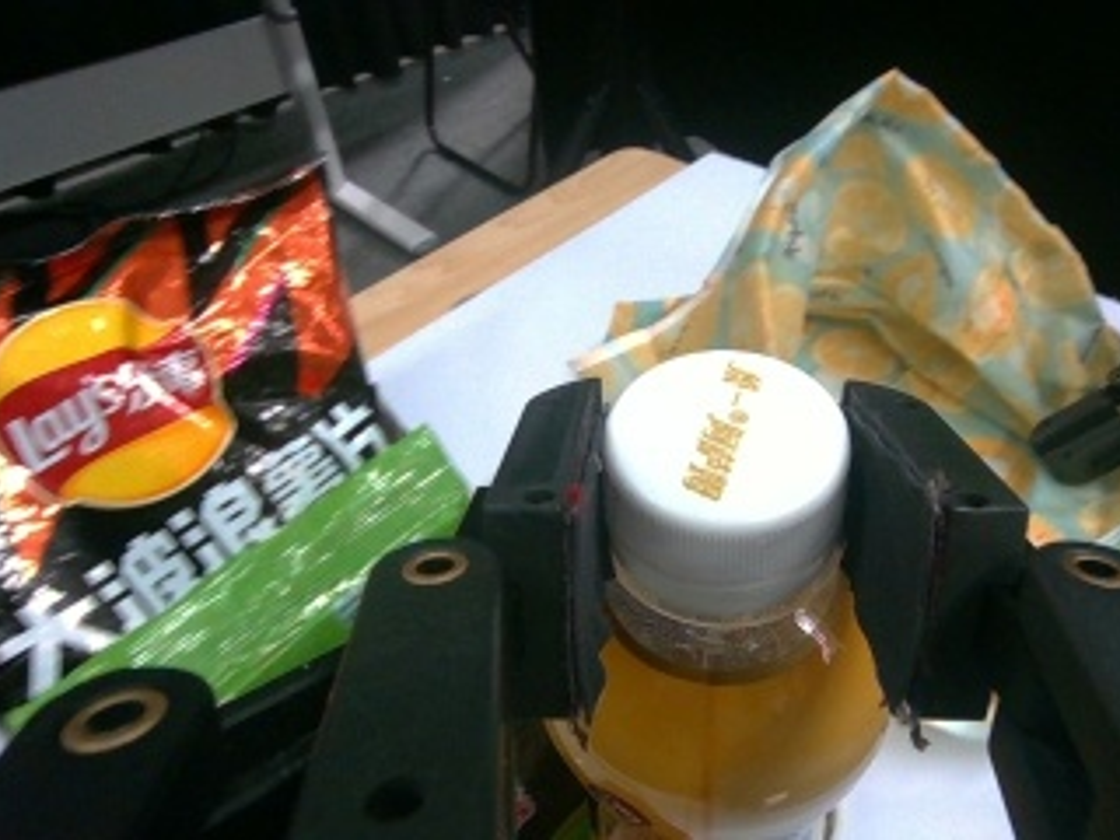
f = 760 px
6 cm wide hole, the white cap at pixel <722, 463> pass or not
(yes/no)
yes

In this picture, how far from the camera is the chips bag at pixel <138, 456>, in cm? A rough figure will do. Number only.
20

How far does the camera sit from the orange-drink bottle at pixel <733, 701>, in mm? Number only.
100

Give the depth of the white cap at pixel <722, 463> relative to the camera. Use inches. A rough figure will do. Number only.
4

